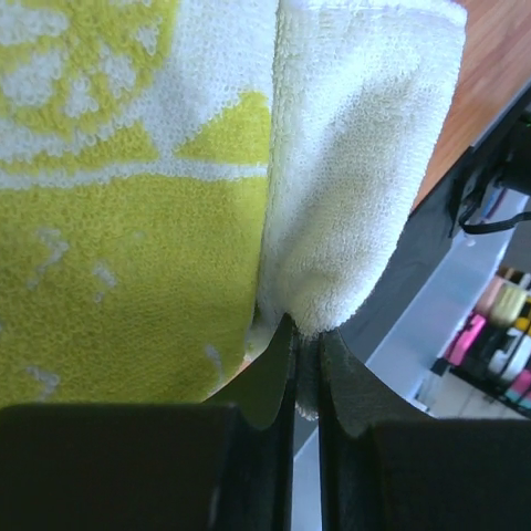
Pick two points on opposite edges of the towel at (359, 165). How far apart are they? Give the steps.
True size ≈ 4.5 cm
Edge pixels: (270, 159), (425, 171)
Size in the image = √((425 - 270)² + (171 - 159)²) = 155 px
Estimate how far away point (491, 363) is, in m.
3.82
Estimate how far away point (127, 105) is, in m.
0.08
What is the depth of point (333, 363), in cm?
10.0
